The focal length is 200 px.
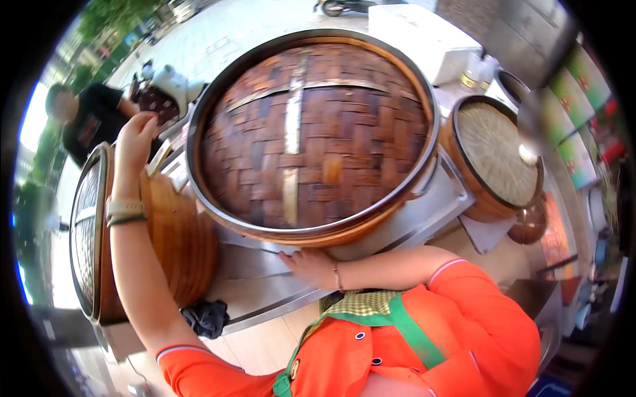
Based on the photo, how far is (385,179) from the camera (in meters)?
0.245

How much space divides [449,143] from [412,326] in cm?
52.7

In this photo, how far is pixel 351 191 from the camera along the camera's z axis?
244 mm

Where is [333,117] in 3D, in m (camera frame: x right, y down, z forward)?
(0.013, -0.115, 0.247)

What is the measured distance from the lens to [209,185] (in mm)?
285

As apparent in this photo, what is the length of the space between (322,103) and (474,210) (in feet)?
1.855

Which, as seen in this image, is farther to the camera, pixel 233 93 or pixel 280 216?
pixel 233 93

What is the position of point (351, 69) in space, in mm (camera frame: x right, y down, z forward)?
(42, -212, 265)

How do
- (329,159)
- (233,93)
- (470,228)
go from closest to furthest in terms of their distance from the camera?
(329,159)
(233,93)
(470,228)

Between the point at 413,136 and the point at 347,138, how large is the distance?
0.097 meters

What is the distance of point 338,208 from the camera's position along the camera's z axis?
245 millimetres

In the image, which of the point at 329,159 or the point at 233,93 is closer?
the point at 329,159

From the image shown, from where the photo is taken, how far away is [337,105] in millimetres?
248

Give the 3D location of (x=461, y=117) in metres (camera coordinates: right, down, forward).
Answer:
(0.433, -0.279, 0.491)

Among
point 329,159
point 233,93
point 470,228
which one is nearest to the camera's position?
point 329,159

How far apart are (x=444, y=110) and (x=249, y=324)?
2.851 ft

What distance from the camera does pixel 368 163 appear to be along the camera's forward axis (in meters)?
0.246

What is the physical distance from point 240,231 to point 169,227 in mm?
247

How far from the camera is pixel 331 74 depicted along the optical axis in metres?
0.260

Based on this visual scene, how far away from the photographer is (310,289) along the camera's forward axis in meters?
0.452

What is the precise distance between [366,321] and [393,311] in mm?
35

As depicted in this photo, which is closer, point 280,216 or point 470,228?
point 280,216

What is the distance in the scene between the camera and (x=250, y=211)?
263 mm
